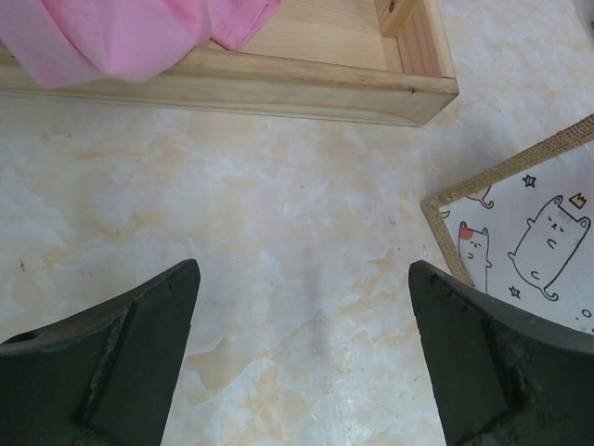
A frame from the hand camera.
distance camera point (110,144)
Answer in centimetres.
Looking through the camera, point (110,144) is about 25.7 cm away.
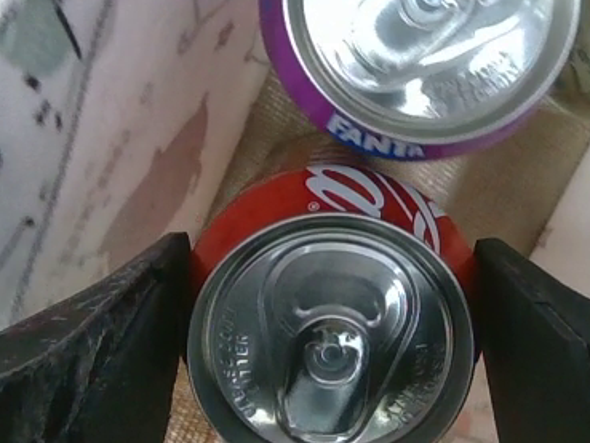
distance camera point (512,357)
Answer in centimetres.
Looking through the camera, point (512,357) is about 11.1 cm away.
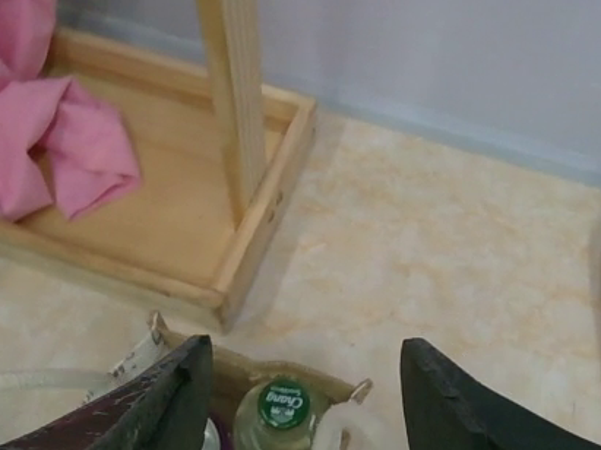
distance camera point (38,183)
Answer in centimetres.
Looking through the camera, point (38,183) is about 52.0 cm away.
